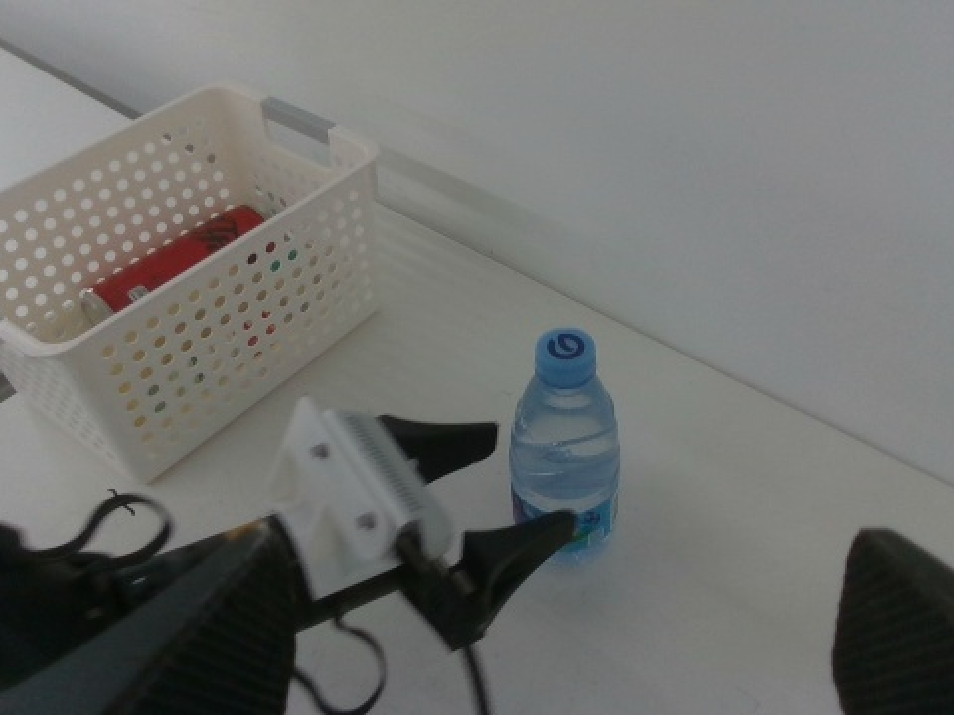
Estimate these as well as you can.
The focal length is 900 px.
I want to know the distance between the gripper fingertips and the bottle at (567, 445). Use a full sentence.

The bottle at (567, 445) lies roughly 352 mm from the fingertips.

